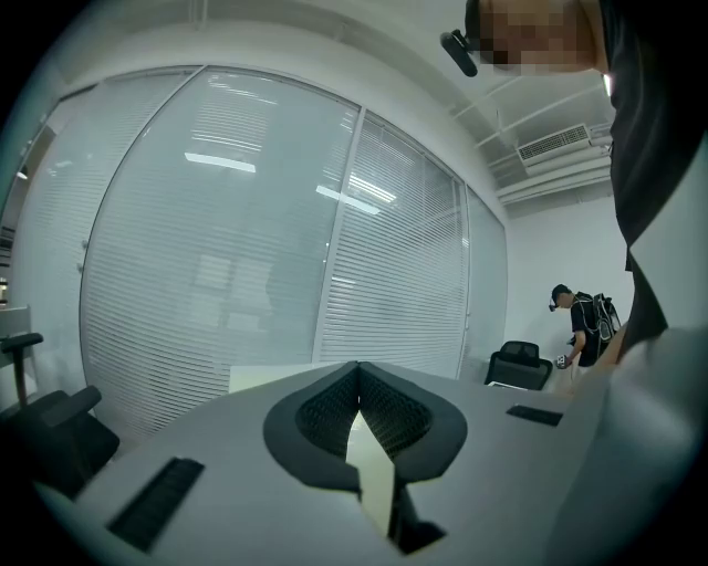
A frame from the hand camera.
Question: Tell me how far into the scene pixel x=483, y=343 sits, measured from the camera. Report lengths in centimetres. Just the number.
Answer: 121.8

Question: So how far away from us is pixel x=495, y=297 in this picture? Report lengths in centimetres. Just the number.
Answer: 135.3

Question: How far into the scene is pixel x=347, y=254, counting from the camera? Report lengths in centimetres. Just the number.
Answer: 67.2

